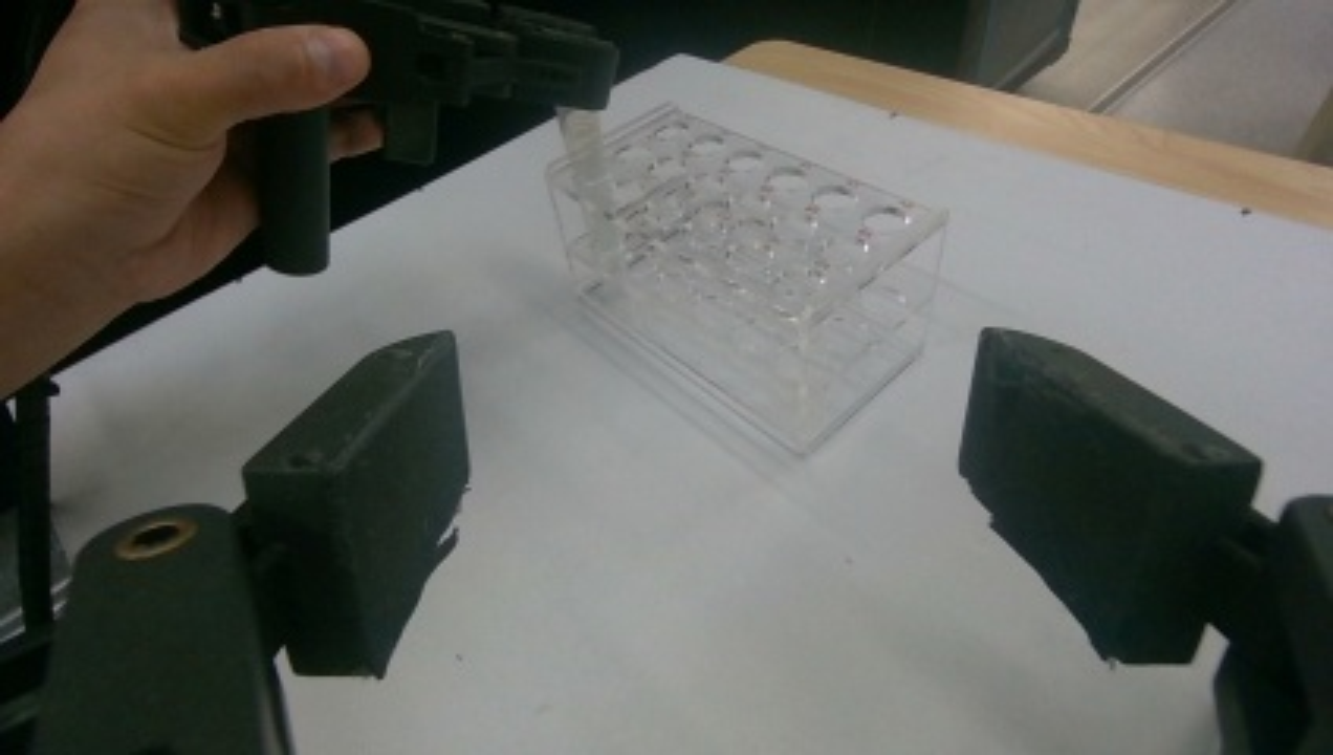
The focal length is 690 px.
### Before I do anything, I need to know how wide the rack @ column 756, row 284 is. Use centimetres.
About 10 centimetres across.

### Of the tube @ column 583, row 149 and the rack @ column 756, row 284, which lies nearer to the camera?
The rack, by the look of it.

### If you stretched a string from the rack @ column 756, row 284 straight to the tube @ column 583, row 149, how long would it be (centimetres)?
Close to 10 centimetres.

